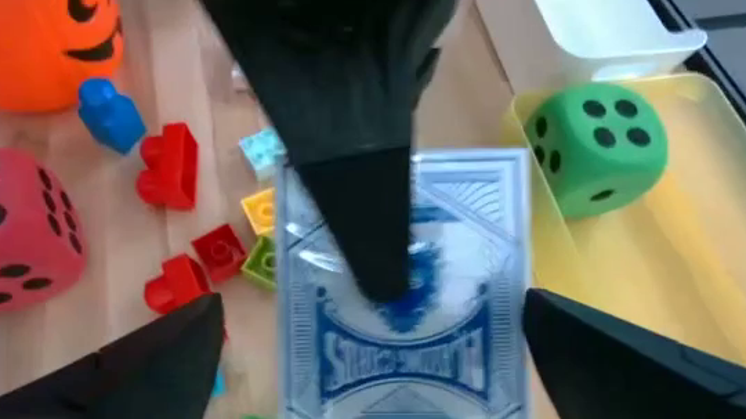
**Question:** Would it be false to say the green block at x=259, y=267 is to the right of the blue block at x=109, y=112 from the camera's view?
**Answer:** no

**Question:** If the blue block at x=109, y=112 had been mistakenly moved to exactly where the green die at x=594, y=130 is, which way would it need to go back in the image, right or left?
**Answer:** left

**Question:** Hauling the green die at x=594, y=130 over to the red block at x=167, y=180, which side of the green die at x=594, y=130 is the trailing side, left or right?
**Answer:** right

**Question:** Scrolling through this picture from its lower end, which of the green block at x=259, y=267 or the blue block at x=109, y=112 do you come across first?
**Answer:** the green block

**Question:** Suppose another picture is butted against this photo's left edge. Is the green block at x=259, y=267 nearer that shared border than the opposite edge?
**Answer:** yes

